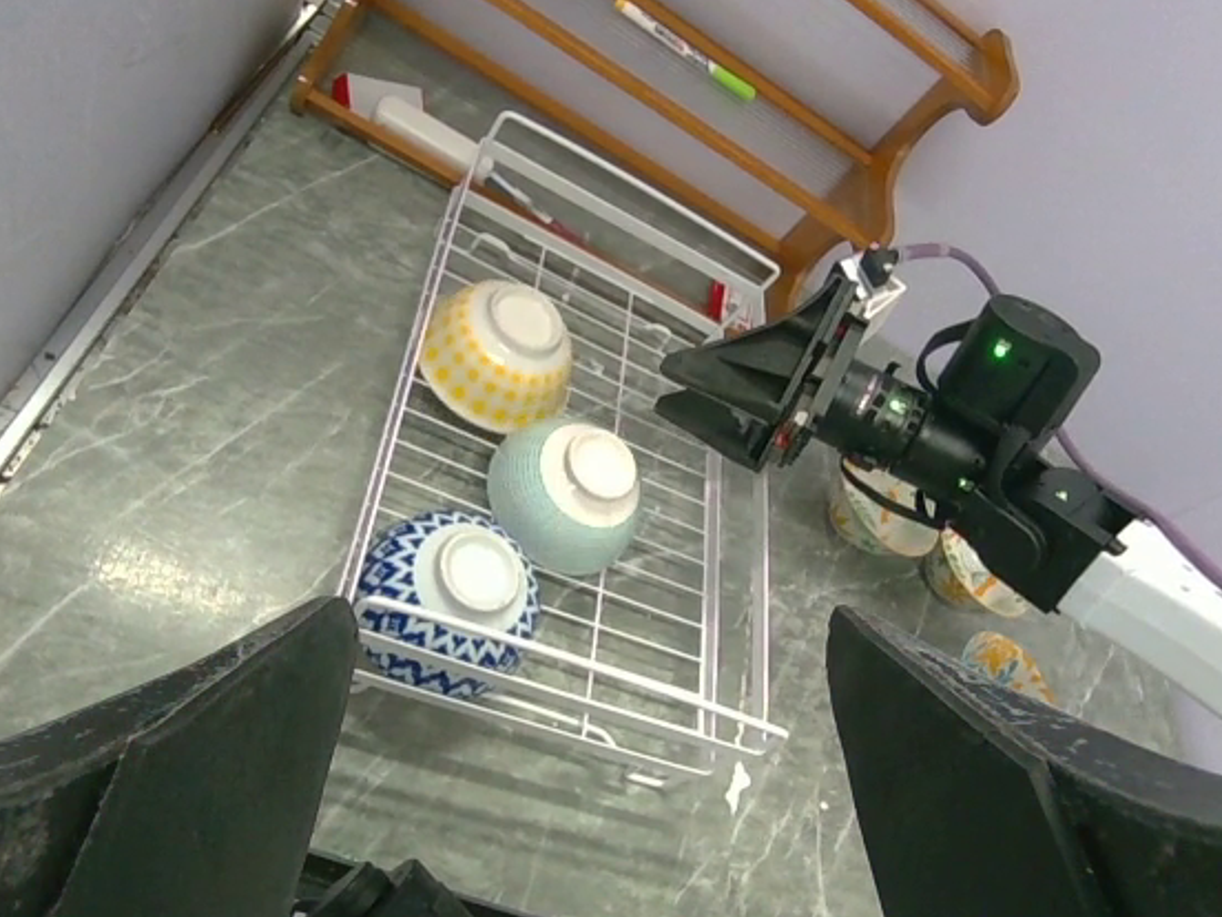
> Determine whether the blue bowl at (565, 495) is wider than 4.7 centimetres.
yes
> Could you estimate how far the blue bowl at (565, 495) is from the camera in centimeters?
55.8 centimetres
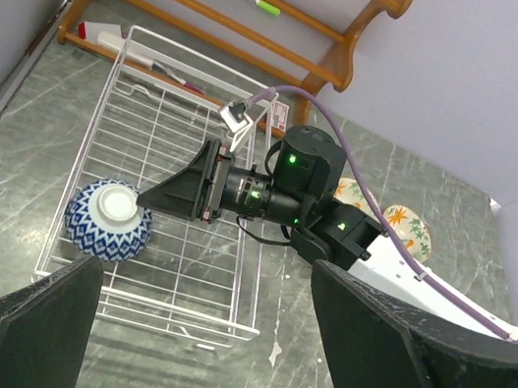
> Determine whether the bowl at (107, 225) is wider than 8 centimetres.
yes
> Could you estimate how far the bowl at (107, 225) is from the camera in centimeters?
48.0 centimetres
